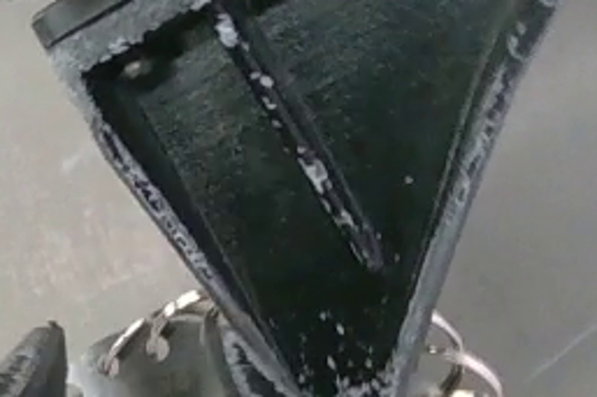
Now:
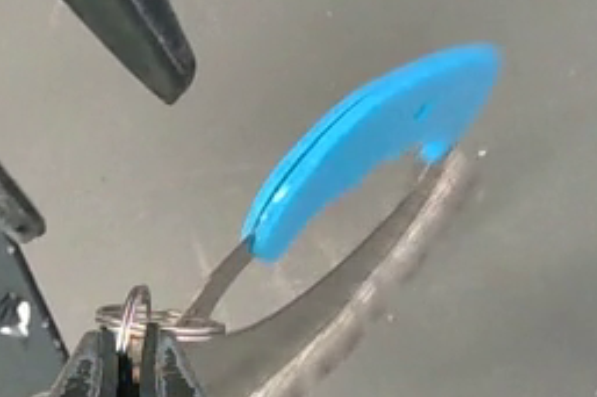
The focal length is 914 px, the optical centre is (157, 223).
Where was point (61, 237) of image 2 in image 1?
out of view
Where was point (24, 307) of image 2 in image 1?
out of view
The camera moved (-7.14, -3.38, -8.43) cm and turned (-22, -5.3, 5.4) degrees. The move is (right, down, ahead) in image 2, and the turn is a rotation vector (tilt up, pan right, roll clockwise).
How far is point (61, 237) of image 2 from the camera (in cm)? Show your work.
Match in image 1: out of view, so can't triangulate
Estimated depth ≈ 40.4 cm
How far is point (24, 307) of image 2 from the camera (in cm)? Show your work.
Match in image 1: out of view, so can't triangulate
Estimated depth ≈ 40.6 cm
